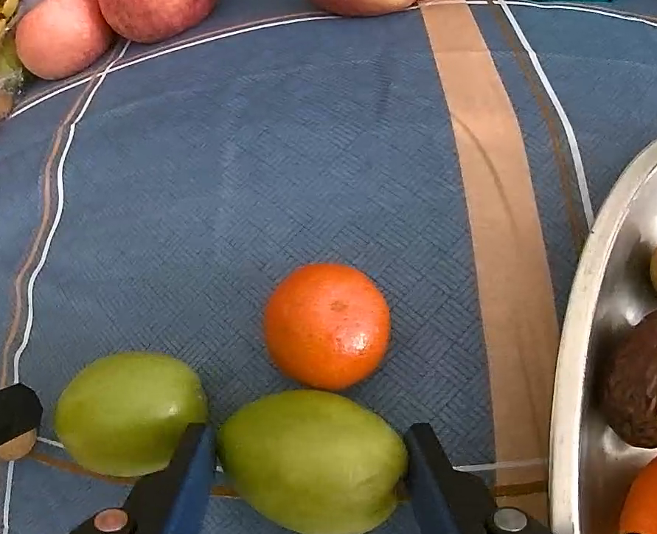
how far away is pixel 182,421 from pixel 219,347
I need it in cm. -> That's roughly 3.4 cm.
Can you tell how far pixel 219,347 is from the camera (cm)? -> 14.7 cm or so.
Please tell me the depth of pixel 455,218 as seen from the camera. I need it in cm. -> Approximately 14.8 cm.
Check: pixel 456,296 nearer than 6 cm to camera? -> No
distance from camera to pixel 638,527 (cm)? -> I'd say 8.1 cm.
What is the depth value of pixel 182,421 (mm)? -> Its depth is about 118 mm.
